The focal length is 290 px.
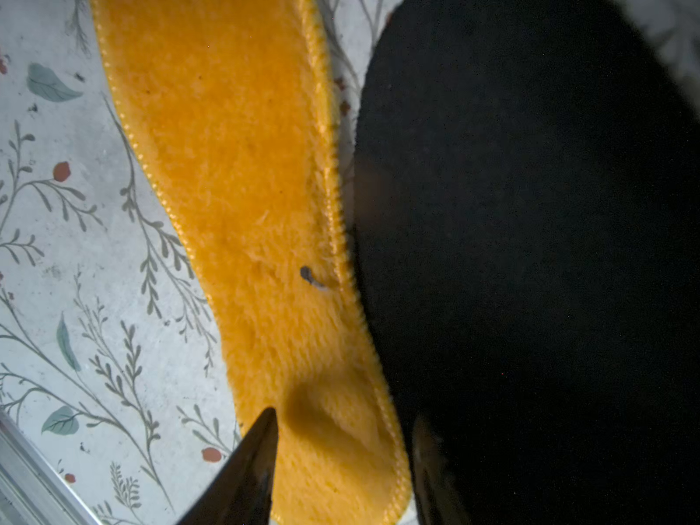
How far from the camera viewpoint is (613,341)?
0.075 metres

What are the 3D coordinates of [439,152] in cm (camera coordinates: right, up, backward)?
(2.4, 2.8, -7.9)

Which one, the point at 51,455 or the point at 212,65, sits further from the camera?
the point at 51,455

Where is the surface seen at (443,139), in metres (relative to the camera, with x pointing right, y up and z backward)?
(0.025, 0.030, -0.078)

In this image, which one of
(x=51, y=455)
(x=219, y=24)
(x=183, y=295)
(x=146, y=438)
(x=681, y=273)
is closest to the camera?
(x=681, y=273)

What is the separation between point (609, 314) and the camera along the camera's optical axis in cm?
7.4

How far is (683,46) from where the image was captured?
6.6 centimetres

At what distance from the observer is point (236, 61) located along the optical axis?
0.298ft

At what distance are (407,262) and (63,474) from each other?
221mm

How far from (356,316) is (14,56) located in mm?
177

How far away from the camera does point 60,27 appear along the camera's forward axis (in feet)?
0.370

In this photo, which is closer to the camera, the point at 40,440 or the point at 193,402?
the point at 193,402

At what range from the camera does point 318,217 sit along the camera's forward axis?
92 mm

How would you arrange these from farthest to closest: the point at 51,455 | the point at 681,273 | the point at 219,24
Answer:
the point at 51,455 > the point at 219,24 > the point at 681,273

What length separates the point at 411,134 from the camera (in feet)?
0.264

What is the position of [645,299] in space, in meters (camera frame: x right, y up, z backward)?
(0.071, -0.008, -0.072)

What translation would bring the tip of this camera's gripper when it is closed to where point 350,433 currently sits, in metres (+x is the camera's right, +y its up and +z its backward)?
(0.000, -0.005, -0.005)

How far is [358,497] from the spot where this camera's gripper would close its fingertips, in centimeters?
2.9

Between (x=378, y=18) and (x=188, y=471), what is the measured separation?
7.17 inches

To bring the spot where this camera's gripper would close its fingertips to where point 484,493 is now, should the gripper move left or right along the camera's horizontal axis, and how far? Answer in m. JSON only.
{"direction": "right", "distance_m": 0.029}

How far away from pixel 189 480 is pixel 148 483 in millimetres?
27

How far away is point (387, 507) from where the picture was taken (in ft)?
0.339

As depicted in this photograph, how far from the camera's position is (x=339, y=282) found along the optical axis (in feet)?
0.305

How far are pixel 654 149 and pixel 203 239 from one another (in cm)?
12.9

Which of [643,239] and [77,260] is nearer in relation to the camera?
[643,239]

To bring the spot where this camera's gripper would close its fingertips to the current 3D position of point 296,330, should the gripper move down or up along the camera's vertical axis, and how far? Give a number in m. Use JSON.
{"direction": "up", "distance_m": 0.028}

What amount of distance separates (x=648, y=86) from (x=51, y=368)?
0.829 feet
